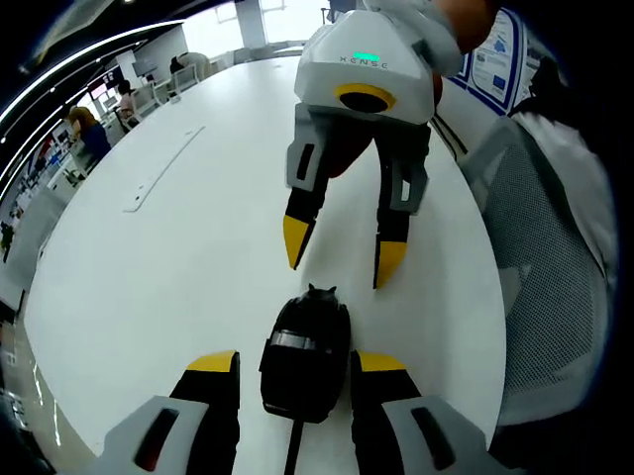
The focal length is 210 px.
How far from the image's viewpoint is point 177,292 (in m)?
0.21

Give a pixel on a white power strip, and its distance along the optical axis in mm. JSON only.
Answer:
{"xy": [163, 167], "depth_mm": 350}

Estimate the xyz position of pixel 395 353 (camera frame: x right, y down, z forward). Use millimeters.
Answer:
(84, 94, 163)

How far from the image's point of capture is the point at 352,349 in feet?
0.55

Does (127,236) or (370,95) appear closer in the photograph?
(370,95)

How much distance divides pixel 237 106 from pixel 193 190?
1.257 ft

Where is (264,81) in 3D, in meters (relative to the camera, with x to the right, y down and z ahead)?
(-0.166, -0.698, 0.649)

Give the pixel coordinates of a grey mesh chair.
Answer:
[541,297]

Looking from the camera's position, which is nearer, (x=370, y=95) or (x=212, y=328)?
(x=370, y=95)

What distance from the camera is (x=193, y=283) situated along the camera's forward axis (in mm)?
212

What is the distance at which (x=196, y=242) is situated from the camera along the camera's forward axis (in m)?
0.24

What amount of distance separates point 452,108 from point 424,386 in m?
2.87

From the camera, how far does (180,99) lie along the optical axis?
0.73 metres

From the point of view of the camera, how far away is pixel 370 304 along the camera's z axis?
7.47 inches

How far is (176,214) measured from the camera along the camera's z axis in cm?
27.0

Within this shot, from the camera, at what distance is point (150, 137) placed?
0.49 metres

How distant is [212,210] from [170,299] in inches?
5.16

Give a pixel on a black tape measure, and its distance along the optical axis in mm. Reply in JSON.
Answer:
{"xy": [305, 350], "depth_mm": 99}

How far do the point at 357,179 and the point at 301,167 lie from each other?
16.1 centimetres

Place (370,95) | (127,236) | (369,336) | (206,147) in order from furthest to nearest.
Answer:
(206,147) > (127,236) > (369,336) > (370,95)
